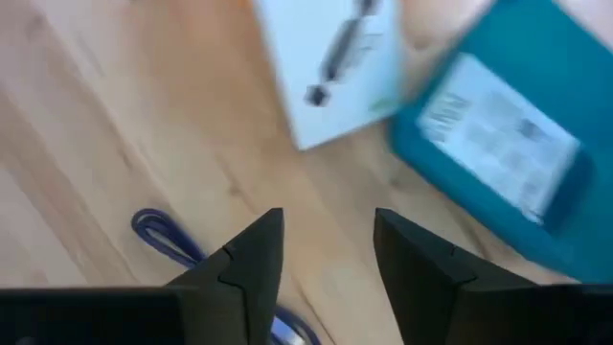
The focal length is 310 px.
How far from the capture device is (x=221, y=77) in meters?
0.227

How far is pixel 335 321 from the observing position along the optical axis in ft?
0.735

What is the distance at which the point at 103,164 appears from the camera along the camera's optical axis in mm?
210

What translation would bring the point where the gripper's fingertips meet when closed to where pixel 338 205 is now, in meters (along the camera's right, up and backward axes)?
(0.014, -0.006, -0.122)

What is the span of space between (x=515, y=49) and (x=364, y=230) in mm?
168

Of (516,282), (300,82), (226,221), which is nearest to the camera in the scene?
(516,282)

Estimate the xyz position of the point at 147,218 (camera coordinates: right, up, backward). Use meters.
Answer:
(-0.106, -0.031, -0.210)

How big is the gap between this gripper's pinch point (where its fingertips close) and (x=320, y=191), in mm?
121

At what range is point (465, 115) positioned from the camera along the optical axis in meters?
0.230

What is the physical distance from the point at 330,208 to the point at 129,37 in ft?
0.618

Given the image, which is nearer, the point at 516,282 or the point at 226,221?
the point at 516,282

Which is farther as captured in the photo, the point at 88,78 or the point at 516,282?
the point at 88,78

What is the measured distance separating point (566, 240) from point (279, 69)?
24.5 centimetres

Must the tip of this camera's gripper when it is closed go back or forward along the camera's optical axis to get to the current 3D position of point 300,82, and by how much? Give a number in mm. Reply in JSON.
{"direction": "forward", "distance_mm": 86}

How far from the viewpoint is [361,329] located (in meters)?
0.226

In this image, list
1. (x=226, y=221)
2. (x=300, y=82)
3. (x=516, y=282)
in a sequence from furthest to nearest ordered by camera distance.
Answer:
(x=226, y=221) → (x=300, y=82) → (x=516, y=282)

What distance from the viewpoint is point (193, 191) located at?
0.217 meters

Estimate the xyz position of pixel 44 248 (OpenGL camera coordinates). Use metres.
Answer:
(-0.169, -0.049, -0.201)

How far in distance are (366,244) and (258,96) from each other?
136 millimetres

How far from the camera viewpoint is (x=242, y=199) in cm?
22.2

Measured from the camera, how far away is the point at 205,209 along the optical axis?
0.218m

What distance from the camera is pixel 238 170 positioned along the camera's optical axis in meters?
0.223

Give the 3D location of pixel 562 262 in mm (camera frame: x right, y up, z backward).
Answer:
(187, -65, -224)

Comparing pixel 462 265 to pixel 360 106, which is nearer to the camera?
pixel 462 265

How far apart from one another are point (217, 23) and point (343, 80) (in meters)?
0.105

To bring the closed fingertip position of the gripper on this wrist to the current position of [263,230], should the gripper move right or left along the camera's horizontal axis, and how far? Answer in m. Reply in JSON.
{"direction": "left", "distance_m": 0.022}

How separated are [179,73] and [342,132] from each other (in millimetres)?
124
